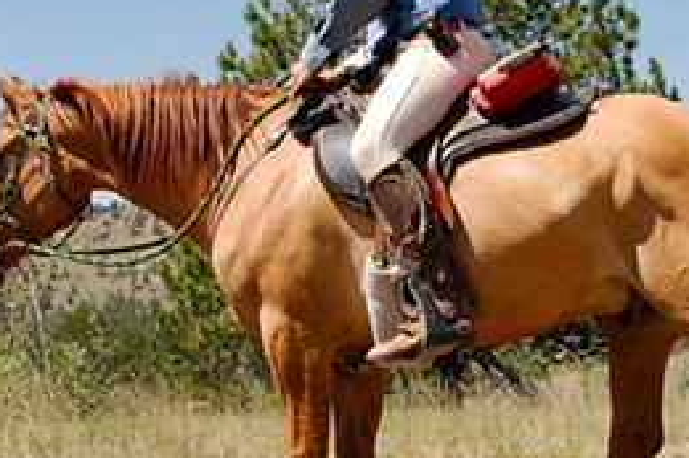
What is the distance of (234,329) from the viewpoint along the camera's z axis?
14607mm

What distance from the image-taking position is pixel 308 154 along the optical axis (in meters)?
4.80

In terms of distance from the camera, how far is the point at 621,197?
13.1ft

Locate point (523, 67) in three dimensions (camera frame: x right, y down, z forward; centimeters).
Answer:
(84, -76, 423)

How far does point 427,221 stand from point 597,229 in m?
0.77

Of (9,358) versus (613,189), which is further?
(9,358)

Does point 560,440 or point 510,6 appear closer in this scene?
point 560,440

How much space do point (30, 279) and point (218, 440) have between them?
3.64 m

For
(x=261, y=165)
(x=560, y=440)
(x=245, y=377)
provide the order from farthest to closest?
(x=245, y=377)
(x=560, y=440)
(x=261, y=165)

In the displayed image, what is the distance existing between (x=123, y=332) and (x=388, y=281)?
17.7m

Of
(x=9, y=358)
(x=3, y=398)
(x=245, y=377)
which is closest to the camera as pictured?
(x=3, y=398)

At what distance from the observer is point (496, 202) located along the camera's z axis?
415 cm

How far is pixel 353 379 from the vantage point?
5137mm

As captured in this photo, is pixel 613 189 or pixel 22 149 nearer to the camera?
pixel 613 189

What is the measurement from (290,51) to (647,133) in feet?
32.5

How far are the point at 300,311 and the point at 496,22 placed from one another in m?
9.62

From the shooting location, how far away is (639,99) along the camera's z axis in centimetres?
428

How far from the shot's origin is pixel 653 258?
3982 millimetres

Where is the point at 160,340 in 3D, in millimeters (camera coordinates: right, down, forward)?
(-3156, 1939, 16991)

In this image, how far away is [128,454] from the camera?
273 inches

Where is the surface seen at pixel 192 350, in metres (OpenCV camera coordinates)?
(-2.36, 1.93, 15.35)

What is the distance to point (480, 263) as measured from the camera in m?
4.19

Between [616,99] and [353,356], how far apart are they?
1907 millimetres
